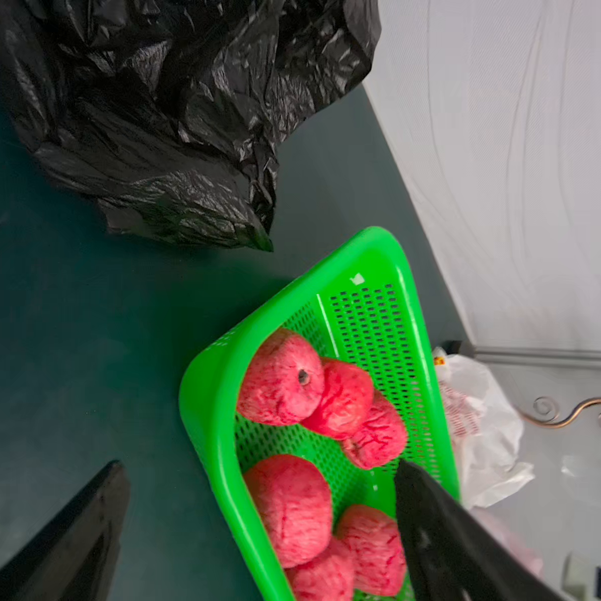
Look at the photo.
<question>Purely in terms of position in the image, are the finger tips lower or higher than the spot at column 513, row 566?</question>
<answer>The finger tips are higher in the image.</answer>
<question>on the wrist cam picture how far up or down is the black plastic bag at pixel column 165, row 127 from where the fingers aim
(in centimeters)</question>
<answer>You need 8.0 cm up.</answer>
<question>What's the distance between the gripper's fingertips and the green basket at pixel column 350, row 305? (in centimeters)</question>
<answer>The gap is 26.6 cm.</answer>
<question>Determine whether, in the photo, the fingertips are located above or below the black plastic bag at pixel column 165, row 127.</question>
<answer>In the photo, the fingertips are below the black plastic bag at pixel column 165, row 127.</answer>
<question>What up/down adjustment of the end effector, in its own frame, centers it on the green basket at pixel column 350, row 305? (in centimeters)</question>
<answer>Shift 7.6 cm down.</answer>
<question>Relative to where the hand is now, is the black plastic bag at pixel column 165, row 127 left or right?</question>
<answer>I'm going with left.</answer>
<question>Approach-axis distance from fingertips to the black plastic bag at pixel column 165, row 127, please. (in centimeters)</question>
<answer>17.9 cm more.</answer>
